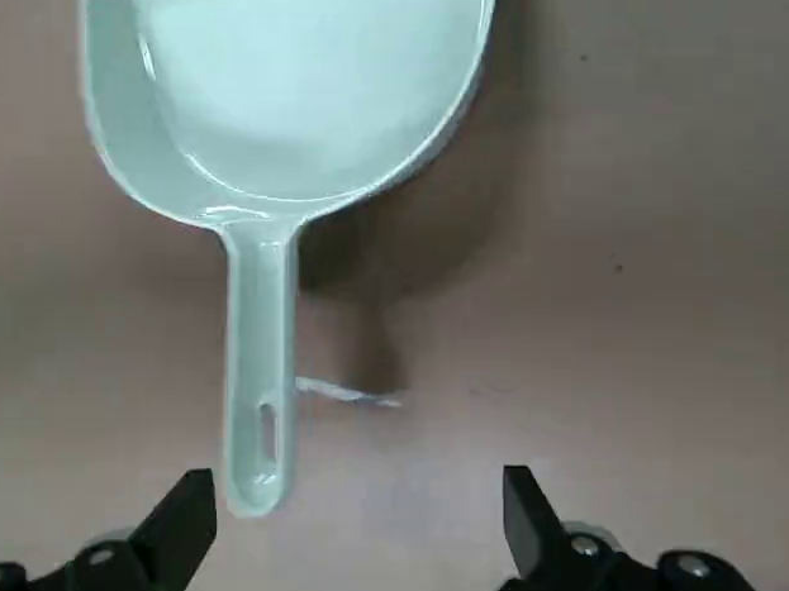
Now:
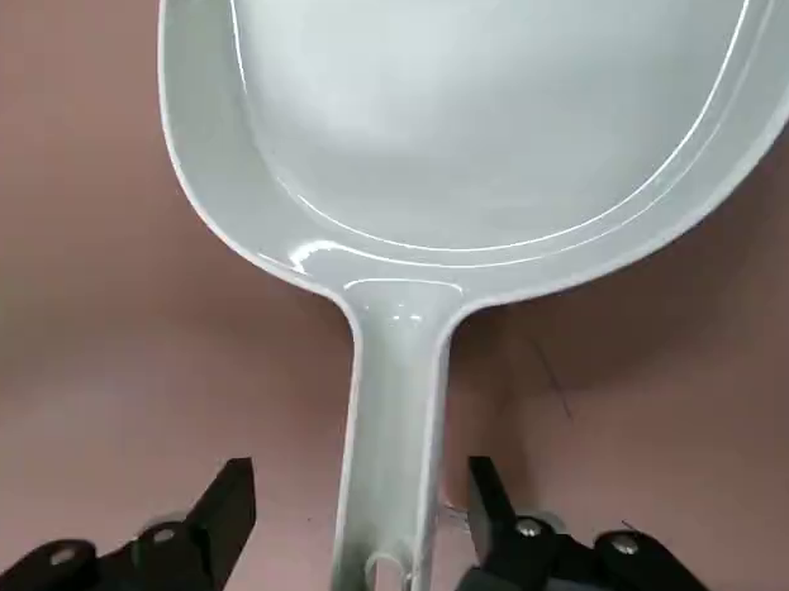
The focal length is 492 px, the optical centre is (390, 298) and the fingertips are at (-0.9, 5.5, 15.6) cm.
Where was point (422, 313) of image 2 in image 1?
[281, 233]
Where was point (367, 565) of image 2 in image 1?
[256, 414]
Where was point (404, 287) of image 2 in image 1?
[273, 223]
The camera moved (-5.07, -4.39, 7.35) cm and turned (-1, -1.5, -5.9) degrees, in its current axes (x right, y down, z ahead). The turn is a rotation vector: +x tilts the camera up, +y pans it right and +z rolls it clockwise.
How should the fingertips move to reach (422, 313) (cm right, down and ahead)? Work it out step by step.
Match in image 1: (281, 233)
Lens distortion: small
Corrected for the turn = (281, 233) rotated by (1, 1.5, 5.9) degrees = (302, 214)
Disparity in x = 302 - 422 = -120 px
Pixels from centre = 302 - 390 = -88 px
Depth = (focal length * move right - pixels from centre * move ahead) / disparity = (492 * (-5.07) - (-88) * 7.35) / (-120) = (-2494.44 - (-646.8)) / (-120) = -1847.64 / (-120) = 15.4 cm
Right of the camera = (x - centre x) * depth / focal length = (422 - 390) * 15.4 / 492 = 1.0 cm
Down from the camera = (y - centre y) * depth / focal length = (313 - 298) * 15.4 / 492 = 0.5 cm
Offset = (right, down, depth) - fingertips = (1.0, 0.5, 15.4) - (-0.9, 5.5, 15.6) = (1.9, -5.0, -0.2) cm
Would the fingertips close on that exact spot? no
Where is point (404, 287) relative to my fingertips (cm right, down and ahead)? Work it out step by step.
Match in image 1: (273, 223)
Lens distortion: small
Corrected for the turn = (273, 223) rotated by (1, 1.5, 5.9) degrees = (295, 204)
Disparity in x = 295 - 404 = -109 px
Pixels from centre = 295 - 390 = -95 px
Depth = (focal length * move right - pixels from centre * move ahead) / disparity = (492 * (-5.07) - (-95) * 7.35) / (-109) = (-2494.44 - (-698.25)) / (-109) = -1796.19 / (-109) = 16.5 cm
Right of the camera = (x - centre x) * depth / focal length = (404 - 390) * 16.5 / 492 = 0.5 cm
Down from the camera = (y - centre y) * depth / focal length = (287 - 298) * 16.5 / 492 = -0.4 cm
Offset = (right, down, depth) - fingertips = (0.5, -0.4, 16.5) - (-0.9, 5.5, 15.6) = (1.4, -5.9, 0.9) cm
Would the fingertips close on that exact spot? no
